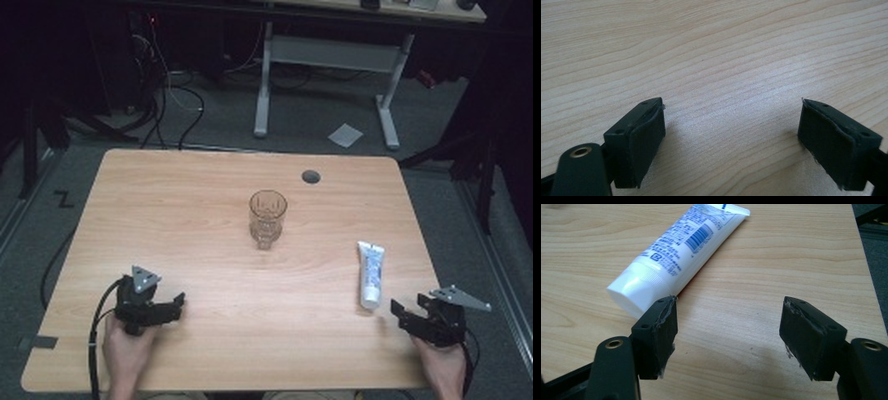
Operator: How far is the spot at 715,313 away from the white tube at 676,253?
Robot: Roughly 5.3 cm.
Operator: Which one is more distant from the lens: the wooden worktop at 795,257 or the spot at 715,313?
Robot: The wooden worktop at 795,257.
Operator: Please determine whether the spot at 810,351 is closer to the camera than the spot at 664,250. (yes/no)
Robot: Yes.
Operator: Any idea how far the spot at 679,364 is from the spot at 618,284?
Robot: Roughly 6.6 cm.
